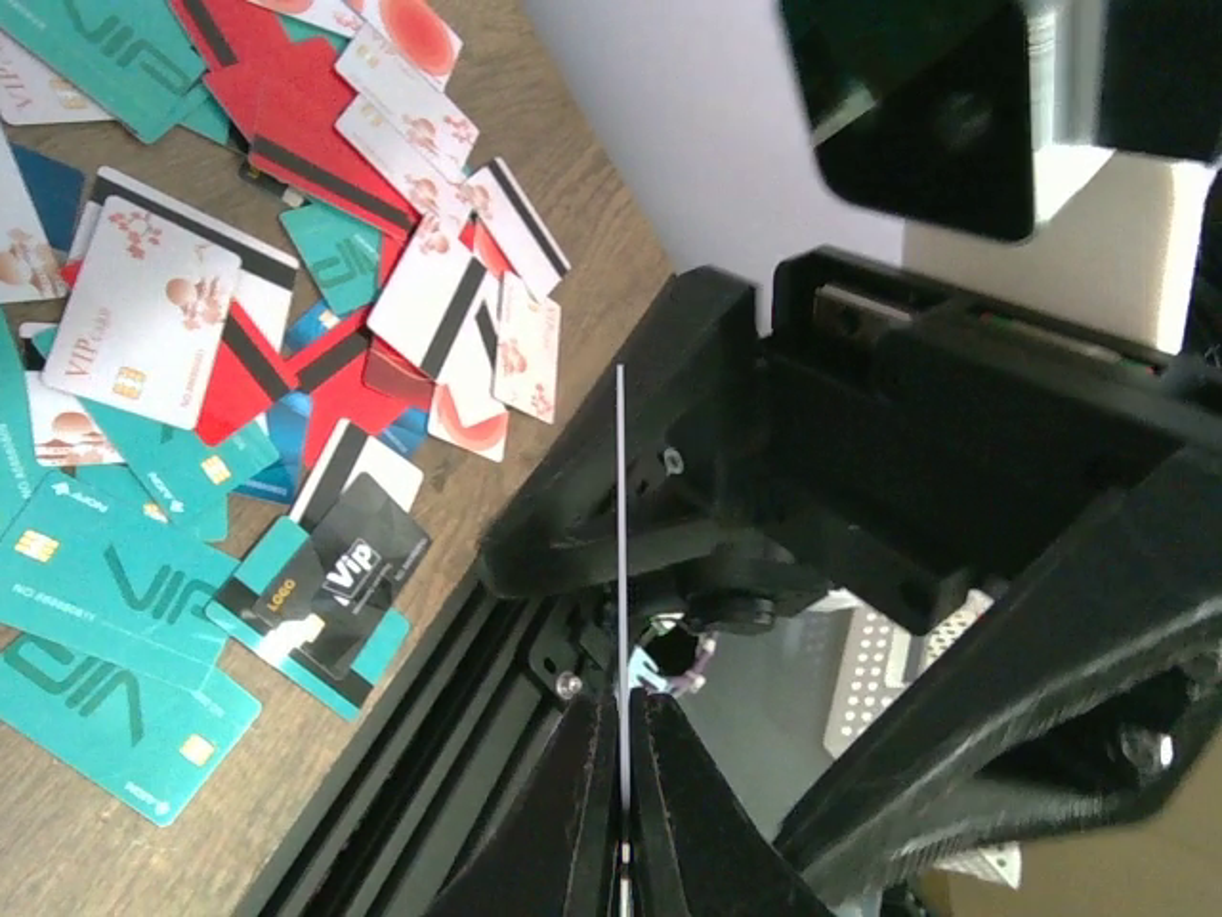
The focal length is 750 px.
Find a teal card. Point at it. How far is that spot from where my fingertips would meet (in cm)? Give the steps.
Where the fingertips would meet: pixel (623, 737), depth ≈ 9.5 cm
Teal card: pixel (142, 736), depth ≈ 27.8 cm
Ahead = object depth - fingertip depth = 27.8 - 9.5 = 18.3 cm
Right of the fingertips ≈ -18.0 cm
Down from the fingertips ≈ 6.7 cm
Total distance = sqrt(ahead^2 + right^2 + down^2) = sqrt(18.3^2 + (-18.0)^2 + 6.7^2) = 26.5 cm
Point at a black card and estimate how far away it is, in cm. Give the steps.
Location: (340, 583)
Opposite edges: (307, 630), (402, 510)
Size in pixels = sqrt((402 - 307)^2 + (630 - 510)^2) = 153 px
Actual size ≈ 7.4 cm
Depth = focal length * actual size / size in pixels = 750 * 7.4 / 153 = 36.3 cm
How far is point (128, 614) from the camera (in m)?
0.281
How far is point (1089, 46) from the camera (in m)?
0.089
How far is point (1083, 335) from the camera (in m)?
0.128
